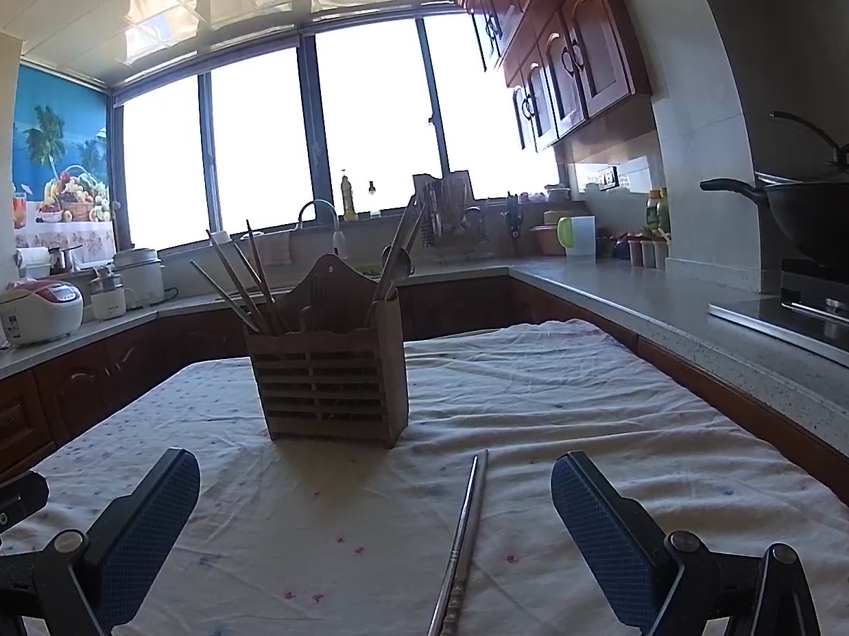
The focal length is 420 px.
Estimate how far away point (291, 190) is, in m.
2.231
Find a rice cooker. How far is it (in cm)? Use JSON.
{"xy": [34, 308], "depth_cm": 108.1}
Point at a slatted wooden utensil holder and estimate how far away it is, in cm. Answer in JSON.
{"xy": [331, 377], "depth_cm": 39.9}
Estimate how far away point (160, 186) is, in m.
2.277
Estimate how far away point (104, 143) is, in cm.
210.9
